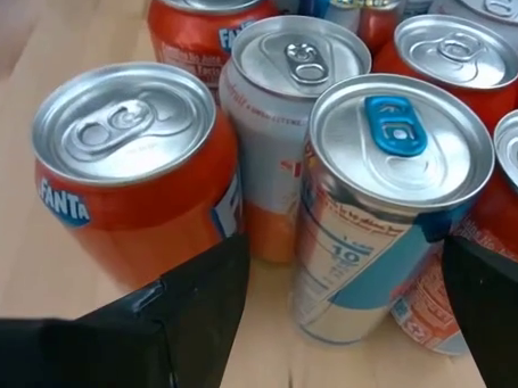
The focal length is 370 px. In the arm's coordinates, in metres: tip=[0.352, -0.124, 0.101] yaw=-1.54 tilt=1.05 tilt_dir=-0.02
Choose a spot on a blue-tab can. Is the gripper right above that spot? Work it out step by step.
Blue-tab can: at (401, 146)
Going straight down, the gripper lands at: (335, 253)
Gap right in the picture ≈ 0.015 m
Gap up in the picture ≈ 0.018 m
Picture right, in the arm's axes = (cos(yaw), sin(yaw)) = (cos(-1.54), sin(-1.54)) = (0.031, -1.000)
Picture up, in the arm's axes = (-sin(yaw), cos(yaw)) = (1.000, 0.031)
Move = gap right × picture right + gap up × picture up = 0.015 × (0.031, -1.000) + 0.018 × (1.000, 0.031) = (0.018, -0.014) m
Goal = tip + move = (0.352, -0.124) + (0.018, -0.014) = (0.370, -0.138) m
Length of the move = √(0.018² + (-0.014)²) = 0.023 m
Lined up (within 0.02 m)? 0.023 ≥ 0.02, so no
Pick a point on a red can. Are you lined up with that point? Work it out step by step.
Red can: at (446, 50)
Going straight down, the gripper lands at: (335, 253)
Gap right in the picture ≈ 0.051 m
Gap up in the picture ≈ 0.092 m
Picture right, in the arm's axes = (cos(yaw), sin(yaw)) = (cos(-1.54), sin(-1.54)) = (0.031, -1.000)
Picture up, in the arm's axes = (-sin(yaw), cos(yaw)) = (1.000, 0.031)
Move = gap right × picture right + gap up × picture up = 0.051 × (0.031, -1.000) + 0.092 × (1.000, 0.031) = (0.094, -0.048) m
Goal = tip + move = (0.352, -0.124) + (0.094, -0.048) = (0.446, -0.172) m
Length of the move = √(0.094² + (-0.048)²) = 0.106 m
Lined up (within 0.02 m)? 0.106 ≥ 0.02, so no
